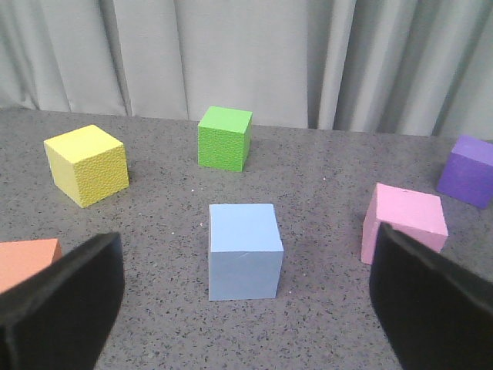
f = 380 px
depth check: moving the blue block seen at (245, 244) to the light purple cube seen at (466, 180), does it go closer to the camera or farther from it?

Farther

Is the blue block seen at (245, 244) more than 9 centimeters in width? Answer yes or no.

No

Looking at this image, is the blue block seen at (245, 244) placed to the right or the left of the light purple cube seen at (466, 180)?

Left

